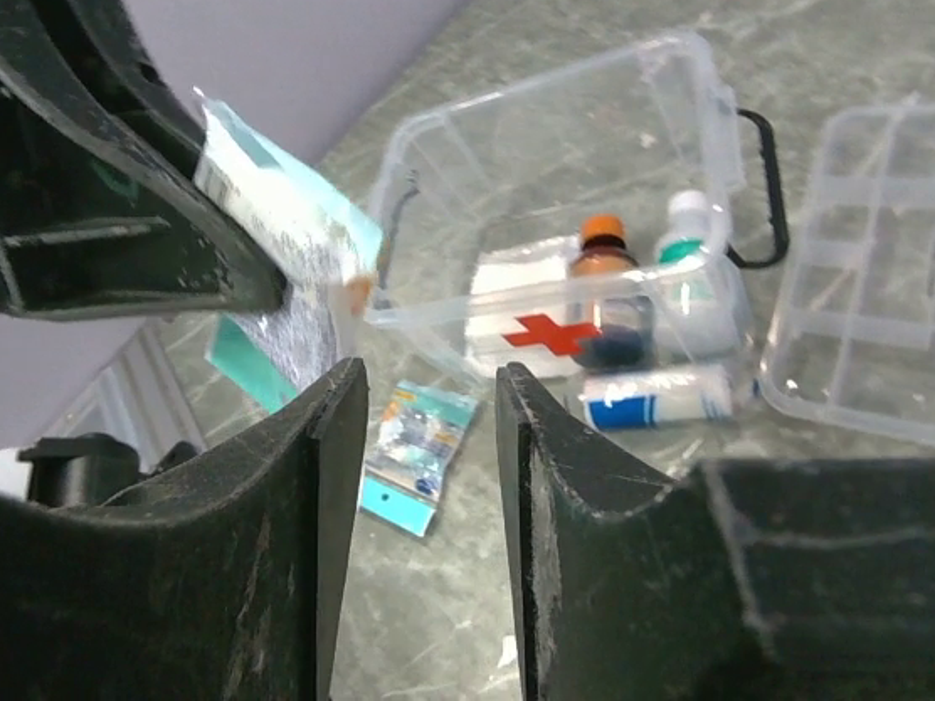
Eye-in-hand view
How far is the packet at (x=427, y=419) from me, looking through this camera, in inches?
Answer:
about 18.4 in
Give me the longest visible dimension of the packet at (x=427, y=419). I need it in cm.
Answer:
about 9.5 cm
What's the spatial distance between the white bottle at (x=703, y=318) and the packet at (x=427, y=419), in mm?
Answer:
about 205 mm
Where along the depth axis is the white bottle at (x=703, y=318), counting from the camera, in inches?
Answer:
about 14.0 in
